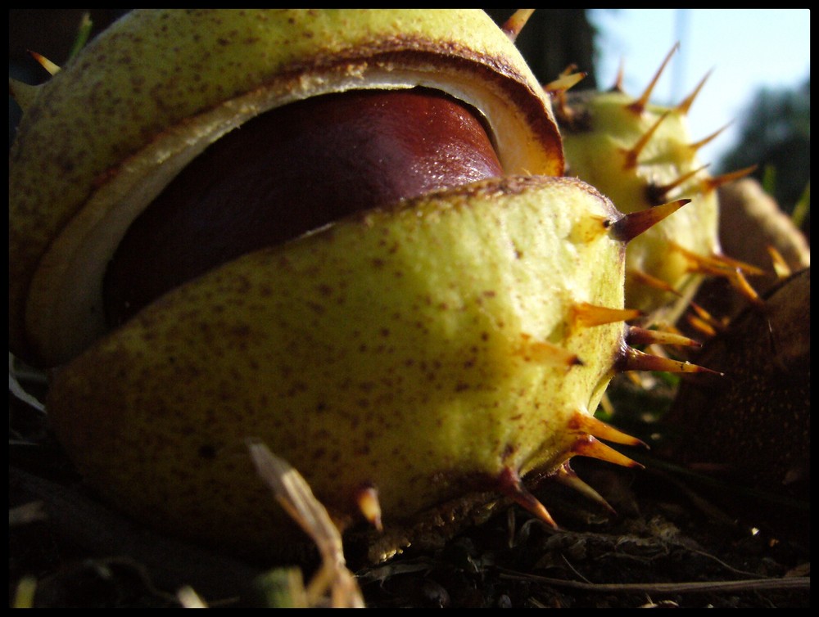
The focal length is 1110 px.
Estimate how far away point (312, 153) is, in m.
0.087
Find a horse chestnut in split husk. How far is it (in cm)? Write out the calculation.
Position in the image: (314, 269)
Endpoints: (9, 205), (692, 367)
Span in pixels = √((692 - 9)² + (367 - 205)²) = 702 px
True span ≈ 5.4 cm
Depth = focal length × true span / span in pixels = 1110 × 5.4 / 702 = 8.5 cm
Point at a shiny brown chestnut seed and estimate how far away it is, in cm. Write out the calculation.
Position in the image: (295, 183)
Endpoints: (108, 268), (475, 111)
Span in pixels = √((475 - 108)² + (268 - 111)²) = 399 px
True span ≈ 3.1 cm
Depth = focal length × true span / span in pixels = 1110 × 3.1 / 399 = 8.6 cm
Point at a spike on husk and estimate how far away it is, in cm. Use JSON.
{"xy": [657, 363], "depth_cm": 9.3}
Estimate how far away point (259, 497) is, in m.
0.082
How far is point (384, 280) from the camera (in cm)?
7.9
